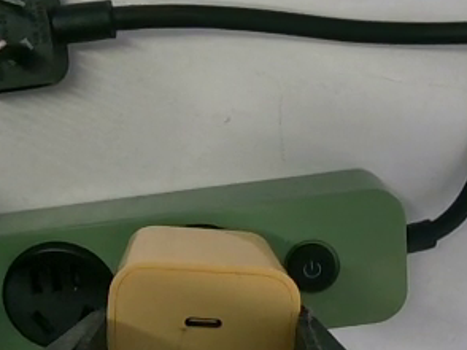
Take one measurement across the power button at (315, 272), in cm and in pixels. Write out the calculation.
Real span ≈ 1.6 cm
Endpoints: (302, 245), (324, 289)
Span in the image = √((324 − 302)² + (289 − 245)²) = 49 px
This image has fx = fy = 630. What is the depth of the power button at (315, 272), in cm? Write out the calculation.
Depth = focal length × real span ÷ span in the image = 630 × 1.6 ÷ 49 = 20.6 cm
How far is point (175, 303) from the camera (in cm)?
13.7
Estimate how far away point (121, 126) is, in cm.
21.0
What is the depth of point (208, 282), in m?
0.136
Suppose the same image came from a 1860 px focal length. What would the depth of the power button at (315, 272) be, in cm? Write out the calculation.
Depth = focal length × real span ÷ span in the image = 1860 × 1.6 ÷ 49 = 60.7 cm
